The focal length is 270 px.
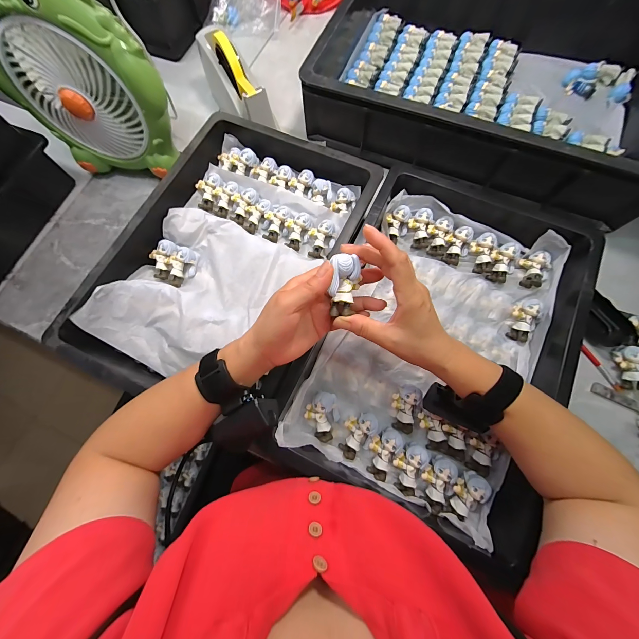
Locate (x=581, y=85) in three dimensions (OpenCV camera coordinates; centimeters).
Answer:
(49.4, -44.2, 50.8)

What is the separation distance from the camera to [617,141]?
18.88 inches

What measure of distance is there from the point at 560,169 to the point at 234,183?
0.50 meters

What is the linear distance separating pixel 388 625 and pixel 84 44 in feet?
2.14

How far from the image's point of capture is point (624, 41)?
1.628 feet

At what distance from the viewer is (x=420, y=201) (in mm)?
430

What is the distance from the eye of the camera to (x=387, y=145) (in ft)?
1.60

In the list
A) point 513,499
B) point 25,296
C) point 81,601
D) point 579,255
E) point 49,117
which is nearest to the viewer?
point 81,601

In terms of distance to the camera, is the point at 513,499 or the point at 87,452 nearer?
the point at 87,452

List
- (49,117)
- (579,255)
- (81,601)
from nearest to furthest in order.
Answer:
(81,601)
(579,255)
(49,117)

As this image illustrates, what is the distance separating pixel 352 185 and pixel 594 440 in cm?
43.9

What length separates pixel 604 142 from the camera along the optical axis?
470mm

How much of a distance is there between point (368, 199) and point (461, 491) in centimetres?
40.1

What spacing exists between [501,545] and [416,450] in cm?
11.9

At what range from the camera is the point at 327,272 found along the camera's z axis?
245 millimetres

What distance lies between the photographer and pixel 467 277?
42.5 cm

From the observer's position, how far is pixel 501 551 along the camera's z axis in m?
0.29

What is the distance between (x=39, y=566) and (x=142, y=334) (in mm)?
275

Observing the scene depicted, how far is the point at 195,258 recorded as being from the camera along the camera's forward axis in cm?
43.3

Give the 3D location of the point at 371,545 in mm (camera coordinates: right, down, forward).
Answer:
(42, 183, 218)

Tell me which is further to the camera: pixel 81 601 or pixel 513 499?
pixel 513 499

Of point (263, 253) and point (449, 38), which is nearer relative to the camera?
point (263, 253)

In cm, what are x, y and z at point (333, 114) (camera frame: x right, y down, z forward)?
(2.4, -35.5, 46.8)
